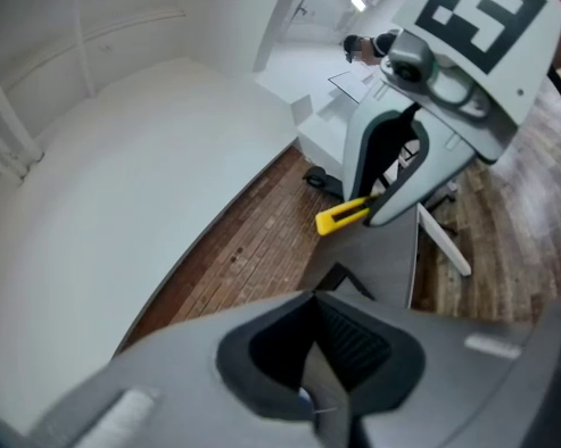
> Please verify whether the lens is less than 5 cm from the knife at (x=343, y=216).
no
